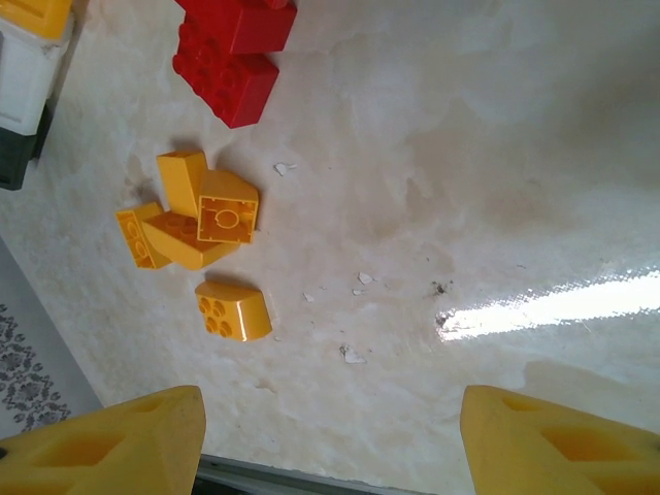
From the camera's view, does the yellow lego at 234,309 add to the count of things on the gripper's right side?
no
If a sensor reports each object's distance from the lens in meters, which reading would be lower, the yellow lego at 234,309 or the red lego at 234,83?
the red lego
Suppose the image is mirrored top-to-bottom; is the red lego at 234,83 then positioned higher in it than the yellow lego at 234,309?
no
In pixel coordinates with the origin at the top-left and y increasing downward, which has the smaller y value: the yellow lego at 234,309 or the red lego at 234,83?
the red lego
